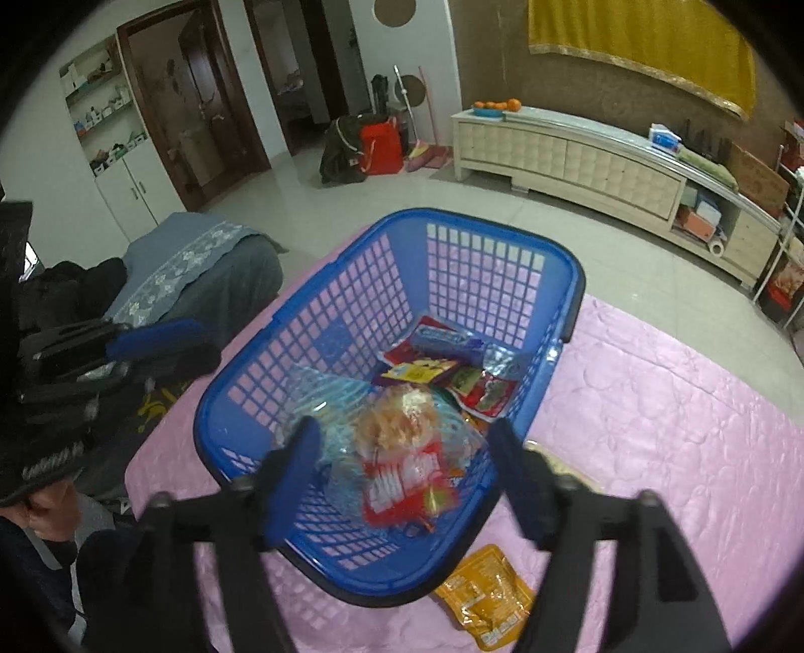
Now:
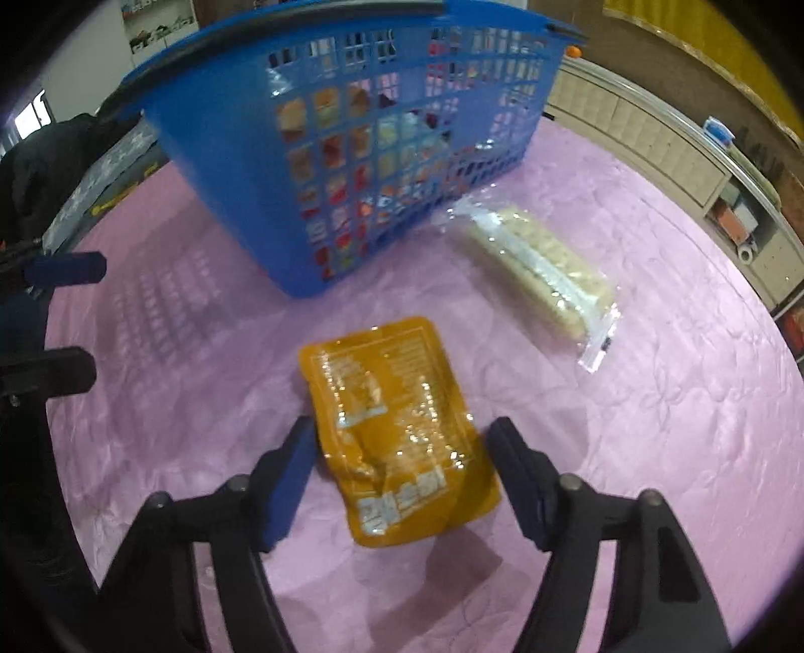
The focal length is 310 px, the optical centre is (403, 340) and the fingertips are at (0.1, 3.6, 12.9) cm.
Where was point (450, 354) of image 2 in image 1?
[510, 559]
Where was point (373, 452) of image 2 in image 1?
[484, 615]
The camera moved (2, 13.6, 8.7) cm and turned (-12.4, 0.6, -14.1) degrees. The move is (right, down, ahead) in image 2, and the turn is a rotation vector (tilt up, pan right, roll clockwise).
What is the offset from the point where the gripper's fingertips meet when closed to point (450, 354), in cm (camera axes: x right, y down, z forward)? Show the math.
Match in image 1: (510, 559)
Lens distortion: too large to triangulate
Estimated depth ≈ 13.7 cm
Right of the camera = (x − centre x) × depth / focal length = (450 − 403) × 13.7 / 310 = 2.1 cm
Down from the camera = (y − centre y) × depth / focal length = (354 − 340) × 13.7 / 310 = 0.6 cm
Offset = (right, down, depth) − fingertips = (2.1, 0.6, 13.7) − (0.1, 3.6, 12.9) = (2.0, -3.0, 0.8) cm
Is that point where the fingertips would close? no
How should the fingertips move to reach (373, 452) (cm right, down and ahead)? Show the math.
Match in image 1: (484, 615)
Lens distortion: too large to triangulate
Estimated depth ≈ 10.7 cm
Right of the camera ≈ -1.1 cm
Down from the camera ≈ 4.1 cm
Offset = (right, down, depth) − fingertips = (-1.1, 4.1, 10.7) − (0.1, 3.6, 12.9) = (-1.2, 0.5, -2.2) cm
Is that point where the fingertips would close? yes
